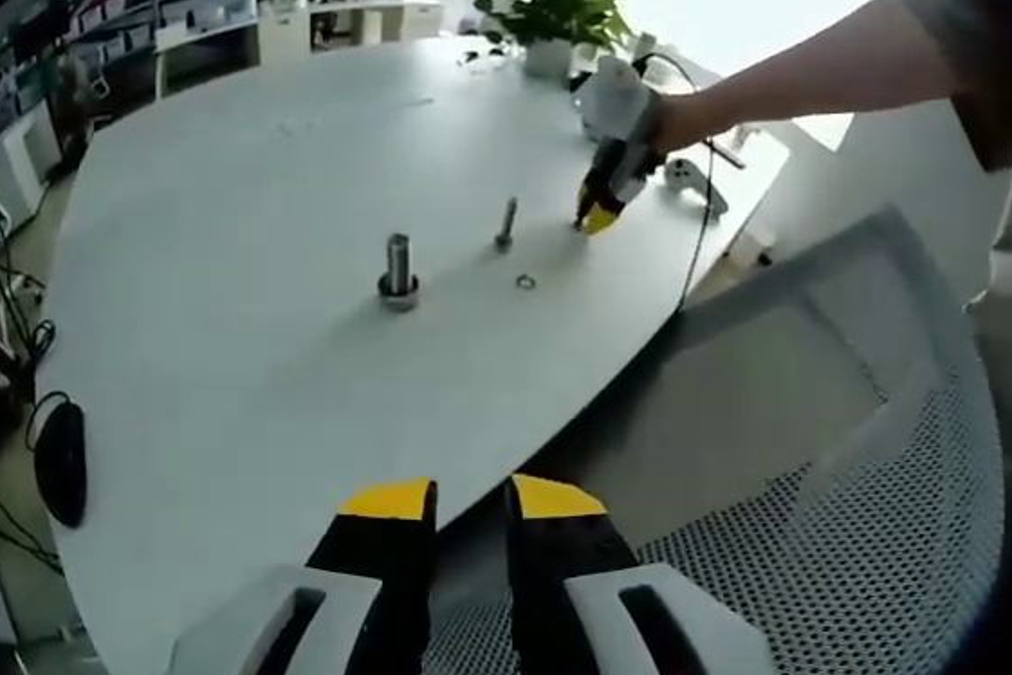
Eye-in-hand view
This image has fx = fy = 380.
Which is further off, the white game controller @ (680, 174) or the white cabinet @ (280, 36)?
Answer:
white cabinet
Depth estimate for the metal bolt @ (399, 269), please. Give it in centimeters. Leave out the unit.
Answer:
30.2
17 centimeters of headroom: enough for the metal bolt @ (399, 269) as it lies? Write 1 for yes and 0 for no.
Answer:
1
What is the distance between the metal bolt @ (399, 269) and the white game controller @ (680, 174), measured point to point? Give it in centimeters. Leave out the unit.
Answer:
52.3
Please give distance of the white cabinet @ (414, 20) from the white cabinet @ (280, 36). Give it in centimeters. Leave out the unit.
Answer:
105.6
